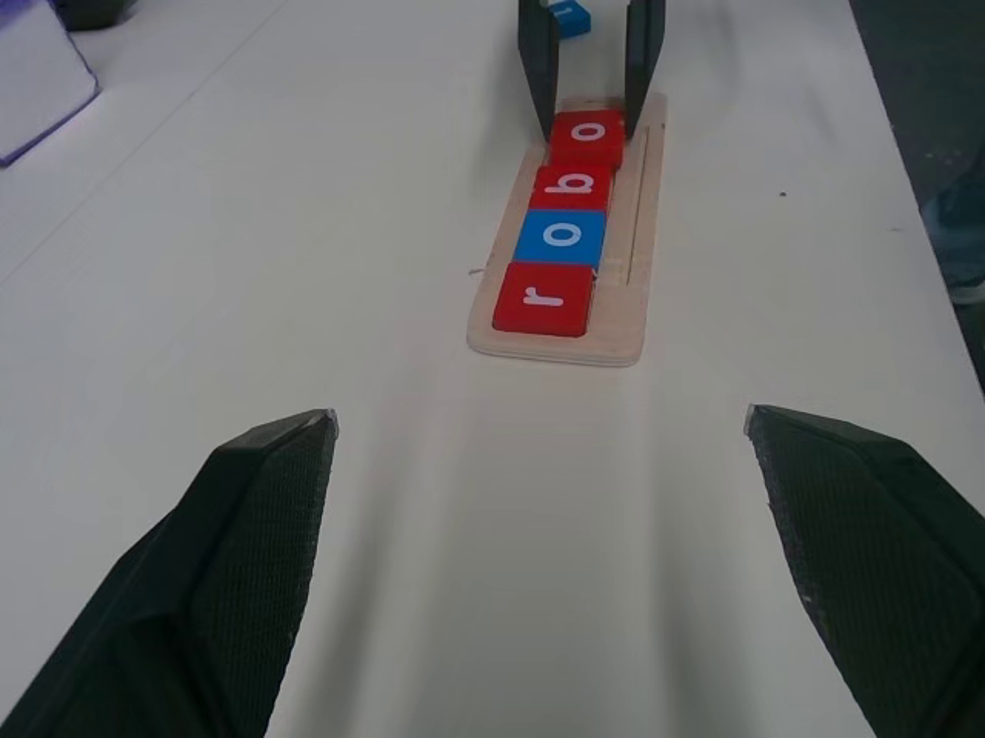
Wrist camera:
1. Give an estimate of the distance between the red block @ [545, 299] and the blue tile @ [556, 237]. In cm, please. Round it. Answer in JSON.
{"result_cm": 3}
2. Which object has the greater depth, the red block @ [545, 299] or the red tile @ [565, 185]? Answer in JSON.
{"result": "red tile"}
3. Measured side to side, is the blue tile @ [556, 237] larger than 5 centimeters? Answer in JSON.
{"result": false}
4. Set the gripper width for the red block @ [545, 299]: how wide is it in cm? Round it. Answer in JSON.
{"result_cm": 3}
